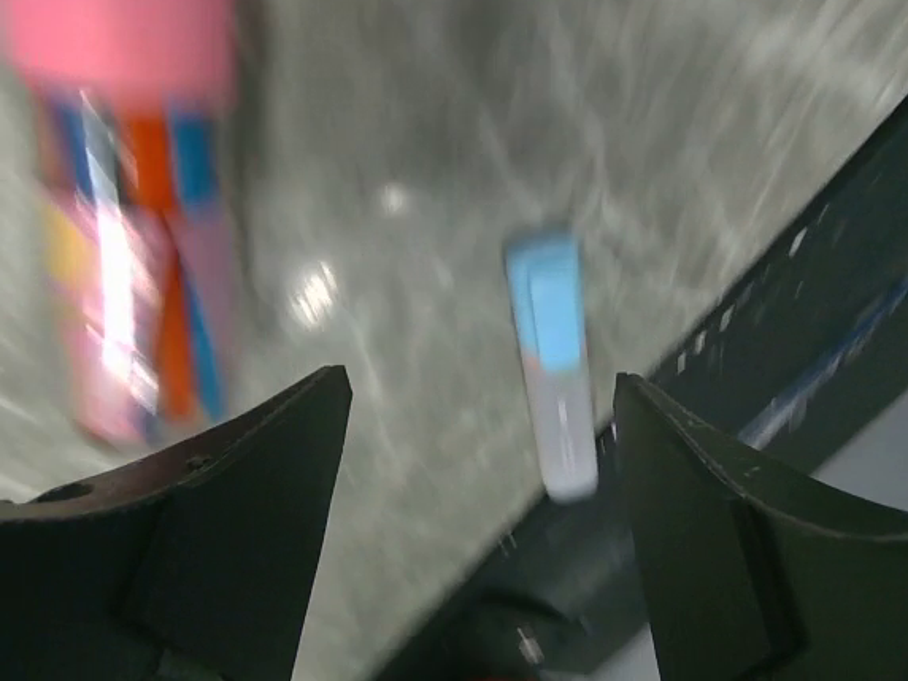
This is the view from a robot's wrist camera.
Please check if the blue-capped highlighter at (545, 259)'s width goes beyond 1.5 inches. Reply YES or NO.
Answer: NO
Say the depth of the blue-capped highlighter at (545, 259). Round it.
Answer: In this image, the depth of the blue-capped highlighter at (545, 259) is roughly 20 centimeters.
